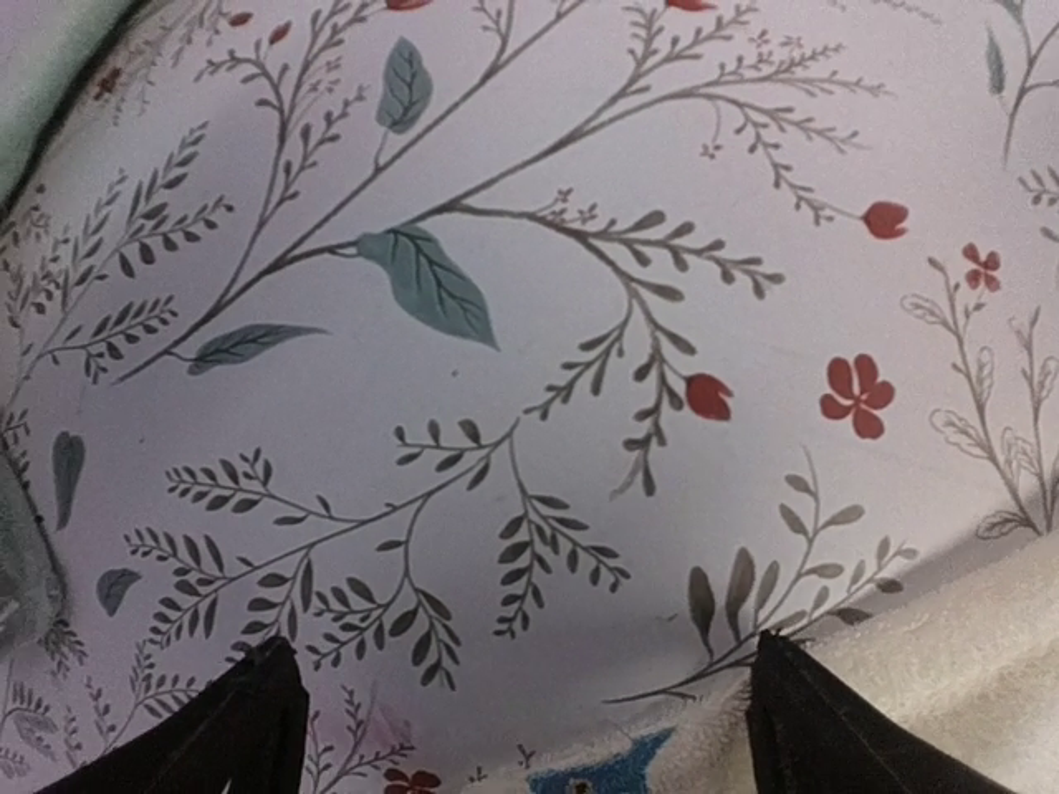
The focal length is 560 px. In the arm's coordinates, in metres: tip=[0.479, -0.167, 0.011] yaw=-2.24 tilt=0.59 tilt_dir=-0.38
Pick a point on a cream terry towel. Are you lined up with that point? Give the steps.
Cream terry towel: at (957, 665)
Going straight down, the gripper lands at: (535, 656)
Error right in the image ≈ 0.092 m
Error up in the image ≈ -0.009 m
Image right, in the arm's axes = (cos(yaw), sin(yaw)) = (cos(-2.24), sin(-2.24)) = (-0.620, -0.784)
Image up, in the arm's axes = (-sin(yaw), cos(yaw)) = (0.784, -0.620)
Move = error right × image right + error up × image up = 0.092 × (-0.620, -0.784) + (-0.009) × (0.784, -0.620) = (-0.064, -0.067) m
New position = tip + move = (0.479, -0.167) + (-0.064, -0.067) = (0.415, -0.234) m
Distance to move = √((-0.064)² + (-0.067)²) = 0.093 m
Lined up (within 0.02 m)? 0.093 ≥ 0.02, so no
